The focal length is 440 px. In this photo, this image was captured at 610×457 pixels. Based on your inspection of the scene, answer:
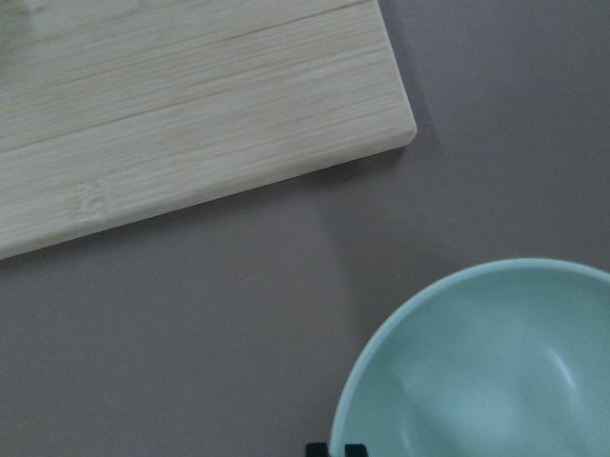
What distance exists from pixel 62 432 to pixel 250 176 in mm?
141

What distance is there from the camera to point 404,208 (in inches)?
8.06

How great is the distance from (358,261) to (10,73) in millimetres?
174

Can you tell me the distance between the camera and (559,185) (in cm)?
20.6

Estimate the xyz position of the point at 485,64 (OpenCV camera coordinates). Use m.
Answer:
(0.086, -0.080, 0.211)

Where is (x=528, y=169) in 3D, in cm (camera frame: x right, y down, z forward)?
(10.4, -2.9, 20.7)

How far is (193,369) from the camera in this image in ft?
0.651

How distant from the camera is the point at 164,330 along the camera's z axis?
0.200 metres

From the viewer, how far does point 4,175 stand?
0.188 metres

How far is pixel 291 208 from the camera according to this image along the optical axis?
0.205m

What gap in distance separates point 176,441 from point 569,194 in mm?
211

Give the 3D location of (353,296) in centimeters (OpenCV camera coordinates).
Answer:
(2.2, 3.0, 20.1)

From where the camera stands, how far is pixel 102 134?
19.0 centimetres

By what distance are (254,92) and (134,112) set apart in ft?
0.172

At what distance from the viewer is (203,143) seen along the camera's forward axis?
0.624 feet

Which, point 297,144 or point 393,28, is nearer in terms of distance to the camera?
point 297,144

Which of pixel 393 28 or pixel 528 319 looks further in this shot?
pixel 393 28

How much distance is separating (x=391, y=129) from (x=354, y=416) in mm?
123

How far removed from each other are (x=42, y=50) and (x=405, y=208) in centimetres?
17.6

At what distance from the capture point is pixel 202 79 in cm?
19.3
